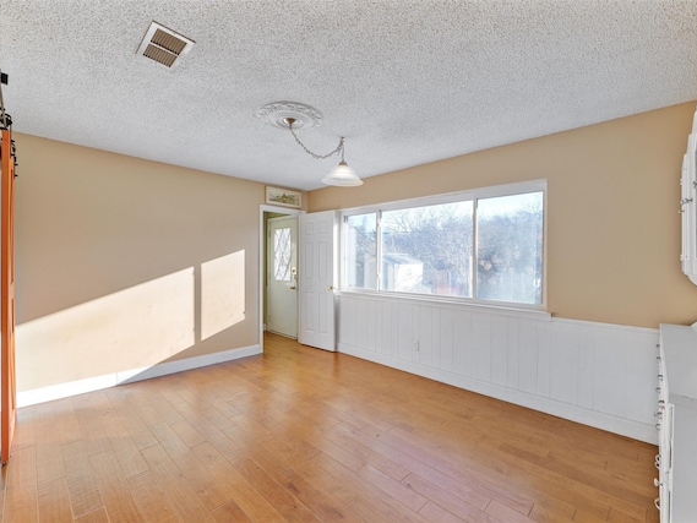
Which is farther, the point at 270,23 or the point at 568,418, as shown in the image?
the point at 568,418

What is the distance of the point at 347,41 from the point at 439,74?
2.06 ft

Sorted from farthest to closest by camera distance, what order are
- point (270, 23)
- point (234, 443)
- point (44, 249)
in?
1. point (44, 249)
2. point (234, 443)
3. point (270, 23)

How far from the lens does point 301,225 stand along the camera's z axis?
5307 mm

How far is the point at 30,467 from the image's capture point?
2207mm

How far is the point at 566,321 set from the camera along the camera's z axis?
2.87 metres

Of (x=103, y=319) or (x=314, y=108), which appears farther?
(x=103, y=319)

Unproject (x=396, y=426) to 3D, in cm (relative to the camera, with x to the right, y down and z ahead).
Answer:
(39, 134, 272)

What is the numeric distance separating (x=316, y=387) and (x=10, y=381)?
7.86 ft

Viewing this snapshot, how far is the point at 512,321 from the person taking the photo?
317 centimetres

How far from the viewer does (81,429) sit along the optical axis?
2.69m

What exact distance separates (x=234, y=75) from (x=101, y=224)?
2450 millimetres

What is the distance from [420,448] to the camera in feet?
7.90

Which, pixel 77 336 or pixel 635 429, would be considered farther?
pixel 77 336

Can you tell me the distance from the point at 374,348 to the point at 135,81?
3.64 metres

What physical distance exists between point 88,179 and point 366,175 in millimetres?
3081

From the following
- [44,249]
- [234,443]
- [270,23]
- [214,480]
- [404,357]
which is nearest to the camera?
[270,23]

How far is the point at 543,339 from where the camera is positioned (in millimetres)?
2988

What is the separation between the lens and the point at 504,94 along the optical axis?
7.46 ft

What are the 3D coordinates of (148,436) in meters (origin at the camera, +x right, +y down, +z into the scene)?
(-1.52, 1.34, 2.59)

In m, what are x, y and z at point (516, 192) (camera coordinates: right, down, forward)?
(1.64, -0.67, 3.25)

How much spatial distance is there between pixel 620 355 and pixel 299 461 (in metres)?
2.56

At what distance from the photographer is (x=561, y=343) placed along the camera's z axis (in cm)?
289
